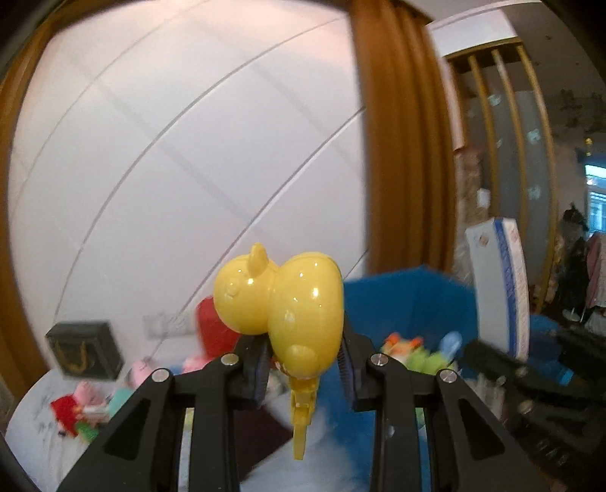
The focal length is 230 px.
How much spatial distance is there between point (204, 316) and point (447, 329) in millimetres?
658

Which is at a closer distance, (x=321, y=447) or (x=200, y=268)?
(x=321, y=447)

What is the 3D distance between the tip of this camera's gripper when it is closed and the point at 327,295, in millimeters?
56

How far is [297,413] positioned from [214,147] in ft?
2.33

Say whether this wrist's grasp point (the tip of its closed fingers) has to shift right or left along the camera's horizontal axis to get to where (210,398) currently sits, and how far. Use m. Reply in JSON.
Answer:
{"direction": "left", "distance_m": 0.028}

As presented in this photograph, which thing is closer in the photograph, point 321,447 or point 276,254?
point 321,447

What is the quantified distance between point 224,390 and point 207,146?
71.1 centimetres

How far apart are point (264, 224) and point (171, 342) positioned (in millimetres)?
519

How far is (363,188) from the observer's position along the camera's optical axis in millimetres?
846

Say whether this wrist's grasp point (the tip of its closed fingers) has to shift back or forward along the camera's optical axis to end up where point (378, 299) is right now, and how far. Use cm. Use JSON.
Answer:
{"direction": "forward", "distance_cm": 49.6}

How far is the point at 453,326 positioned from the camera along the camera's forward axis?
0.50 m

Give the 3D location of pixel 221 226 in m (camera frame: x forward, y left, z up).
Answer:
(0.679, 0.247, 0.089)

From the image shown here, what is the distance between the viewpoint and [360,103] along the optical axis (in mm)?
770

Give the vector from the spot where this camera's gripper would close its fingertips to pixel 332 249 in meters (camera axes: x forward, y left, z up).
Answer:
(0.714, -0.111, 0.056)

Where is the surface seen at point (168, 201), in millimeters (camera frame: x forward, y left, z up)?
(599, 398, 161)

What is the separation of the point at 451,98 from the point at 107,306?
2.02 m

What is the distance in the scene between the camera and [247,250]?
72.5 cm

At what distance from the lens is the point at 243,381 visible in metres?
0.07

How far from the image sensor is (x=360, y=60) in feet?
2.22

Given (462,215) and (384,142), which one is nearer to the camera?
(384,142)

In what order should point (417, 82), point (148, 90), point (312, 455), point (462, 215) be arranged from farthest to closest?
point (462, 215) → point (417, 82) → point (148, 90) → point (312, 455)

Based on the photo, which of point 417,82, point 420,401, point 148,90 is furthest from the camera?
point 417,82

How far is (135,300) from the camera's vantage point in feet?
1.97

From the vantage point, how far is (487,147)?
3.132 ft

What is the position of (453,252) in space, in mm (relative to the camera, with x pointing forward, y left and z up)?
(933, -720, 13)

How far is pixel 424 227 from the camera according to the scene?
2.730 ft

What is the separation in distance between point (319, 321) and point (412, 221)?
2.717 ft
